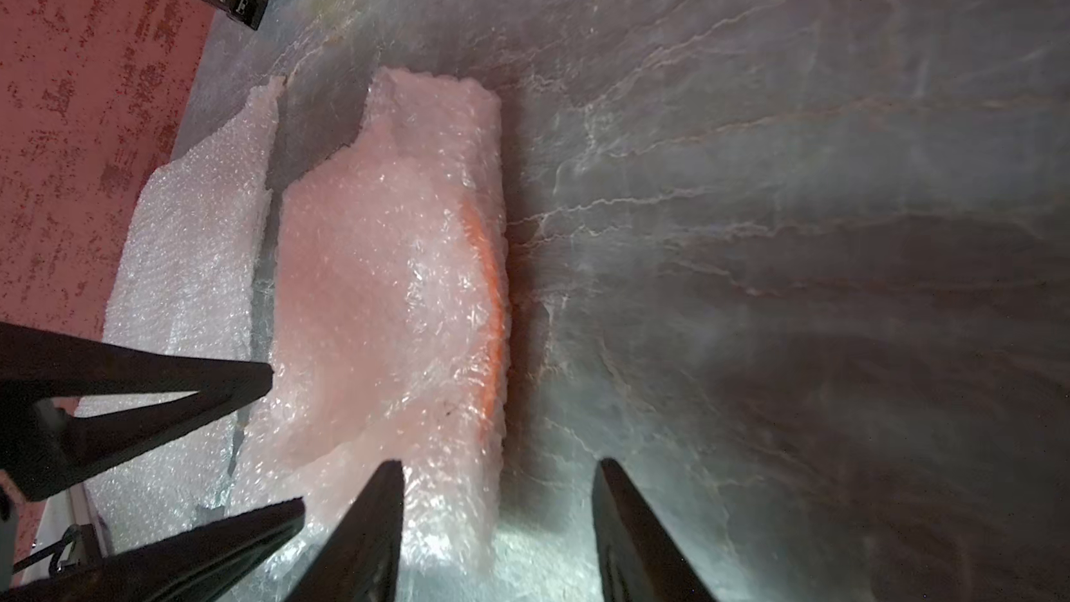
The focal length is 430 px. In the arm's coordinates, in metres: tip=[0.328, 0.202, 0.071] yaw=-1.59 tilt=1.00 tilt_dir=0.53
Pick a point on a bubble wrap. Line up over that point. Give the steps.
Bubble wrap: at (389, 348)
Spot straight below the gripper: (609, 464)
Error right in the image ≈ -0.078 m
Error up in the image ≈ 0.036 m
Image right, in the arm's axes = (cos(yaw), sin(yaw)) = (cos(-1.59), sin(-1.59)) = (-0.019, -1.000)
Image up, in the arm's axes = (-sin(yaw), cos(yaw)) = (1.000, -0.019)
Move = error right × image right + error up × image up = -0.078 × (-0.019, -1.000) + 0.036 × (1.000, -0.019) = (0.037, 0.077) m
Goal = tip + move = (0.328, 0.202) + (0.037, 0.077) = (0.365, 0.279) m
Length of the move = √(0.037² + 0.077²) = 0.085 m
Lined up already (within 0.02 m)? 0.085 ≥ 0.02, so no
